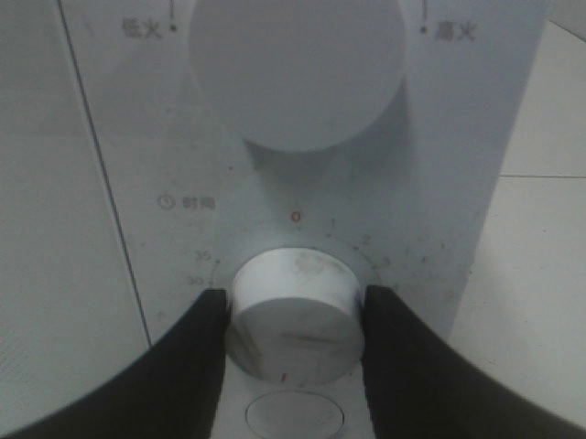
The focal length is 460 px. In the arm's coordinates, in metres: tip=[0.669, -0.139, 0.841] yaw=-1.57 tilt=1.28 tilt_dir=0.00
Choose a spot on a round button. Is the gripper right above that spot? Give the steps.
Round button: pixel (295, 420)
Where the gripper would land: (293, 319)
Gap right in the image ≈ 0.003 m
Gap up in the image ≈ 0.007 m (measured in the arm's xy plane; from this camera angle, the point appears below the landing spot)
Image right, in the arm's axes = (cos(yaw), sin(yaw)) = (cos(-1.57), sin(-1.57)) = (0.001, -1.000)
Image up, in the arm's axes = (-sin(yaw), cos(yaw)) = (1.000, 0.001)
Move = gap right · image right + gap up · image up = 0.003 · (0.001, -1.000) + 0.007 · (1.000, 0.001) = (0.007, -0.003) m
Goal = tip + move = (0.669, -0.139) + (0.007, -0.003) = (0.676, -0.142) m
Length of the move = √(0.007² + (-0.003)²) = 0.008 m
Lined up (within 0.02 m)? 0.008 < 0.02, so yes
